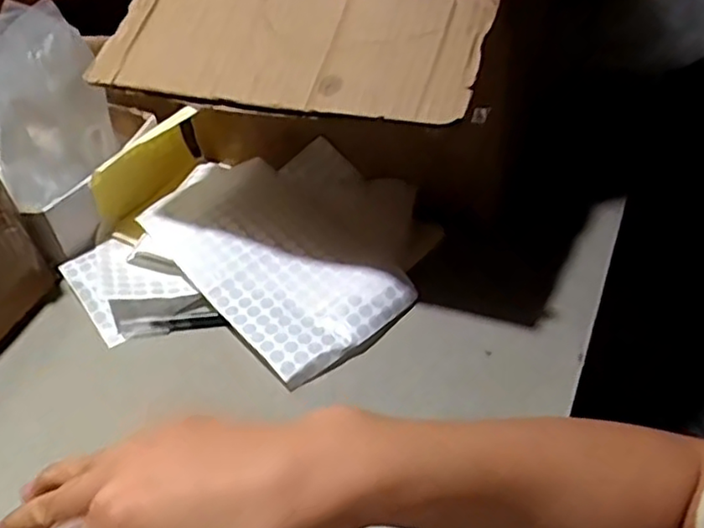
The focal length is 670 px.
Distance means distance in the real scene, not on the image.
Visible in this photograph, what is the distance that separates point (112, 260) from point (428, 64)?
306 mm

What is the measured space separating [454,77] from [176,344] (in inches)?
10.81

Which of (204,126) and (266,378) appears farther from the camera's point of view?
(204,126)

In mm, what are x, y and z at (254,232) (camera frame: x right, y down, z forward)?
(-79, -26, 541)

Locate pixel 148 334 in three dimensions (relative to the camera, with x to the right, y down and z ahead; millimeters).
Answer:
(-154, 54, 504)

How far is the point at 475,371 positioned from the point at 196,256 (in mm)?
233

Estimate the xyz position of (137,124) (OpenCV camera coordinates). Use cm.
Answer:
(-20.4, -13.3, 63.4)

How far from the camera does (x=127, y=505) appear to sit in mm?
264

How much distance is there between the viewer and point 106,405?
46.7cm

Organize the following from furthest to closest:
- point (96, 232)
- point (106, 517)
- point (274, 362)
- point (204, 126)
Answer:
point (204, 126) > point (96, 232) > point (274, 362) > point (106, 517)

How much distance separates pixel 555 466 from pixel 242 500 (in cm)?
14.8

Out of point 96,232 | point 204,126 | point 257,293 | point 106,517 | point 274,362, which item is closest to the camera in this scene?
point 106,517

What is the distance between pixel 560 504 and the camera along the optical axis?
1.035 ft

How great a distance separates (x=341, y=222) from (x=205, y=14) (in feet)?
0.62

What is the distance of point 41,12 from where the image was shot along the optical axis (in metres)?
0.52

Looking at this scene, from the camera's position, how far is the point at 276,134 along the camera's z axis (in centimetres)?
58.9

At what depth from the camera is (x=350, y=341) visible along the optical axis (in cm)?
47.1

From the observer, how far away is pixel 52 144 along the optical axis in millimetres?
616

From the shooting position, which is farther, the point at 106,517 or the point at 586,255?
the point at 586,255

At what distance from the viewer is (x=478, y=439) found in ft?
1.05

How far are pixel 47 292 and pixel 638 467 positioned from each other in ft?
1.49

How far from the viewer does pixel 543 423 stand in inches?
13.79

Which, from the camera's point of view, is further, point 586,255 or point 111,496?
point 586,255
